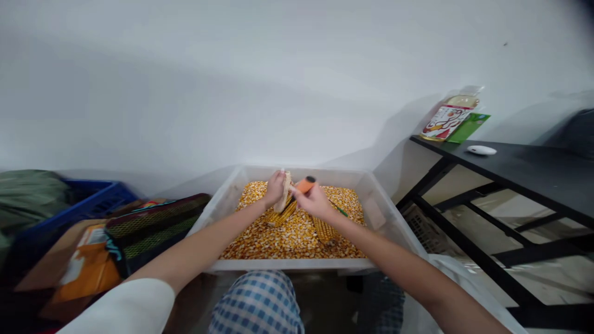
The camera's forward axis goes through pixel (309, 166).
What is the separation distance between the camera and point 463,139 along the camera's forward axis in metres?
0.443

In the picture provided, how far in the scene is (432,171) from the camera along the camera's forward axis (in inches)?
17.77

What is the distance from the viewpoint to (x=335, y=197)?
1.914 feet

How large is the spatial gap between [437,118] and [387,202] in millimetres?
350

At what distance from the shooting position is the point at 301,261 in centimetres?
28.0

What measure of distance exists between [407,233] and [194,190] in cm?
77.5

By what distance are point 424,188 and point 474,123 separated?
28.5cm

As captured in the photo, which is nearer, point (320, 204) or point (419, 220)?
point (320, 204)

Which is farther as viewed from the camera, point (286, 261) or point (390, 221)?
point (390, 221)

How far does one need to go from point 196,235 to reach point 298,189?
200mm

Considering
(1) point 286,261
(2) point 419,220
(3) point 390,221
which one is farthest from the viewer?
(2) point 419,220

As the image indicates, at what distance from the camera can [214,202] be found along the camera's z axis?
1.222 feet

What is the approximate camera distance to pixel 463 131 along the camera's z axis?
1.400 feet

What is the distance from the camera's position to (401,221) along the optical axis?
1.245 feet

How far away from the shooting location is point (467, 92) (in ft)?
1.211

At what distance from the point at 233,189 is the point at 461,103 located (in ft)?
2.346

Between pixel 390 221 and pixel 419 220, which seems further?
pixel 419 220

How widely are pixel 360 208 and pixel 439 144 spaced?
38.4 centimetres

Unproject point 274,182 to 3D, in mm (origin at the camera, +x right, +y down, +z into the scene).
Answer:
(-95, 56, 399)

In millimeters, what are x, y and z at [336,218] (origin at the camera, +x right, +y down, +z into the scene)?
(55, 138, 297)

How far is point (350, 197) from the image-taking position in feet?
1.983

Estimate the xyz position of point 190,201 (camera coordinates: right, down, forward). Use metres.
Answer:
(-0.474, 0.181, 0.582)

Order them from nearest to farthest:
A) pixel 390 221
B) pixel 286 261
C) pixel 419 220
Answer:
1. pixel 286 261
2. pixel 390 221
3. pixel 419 220
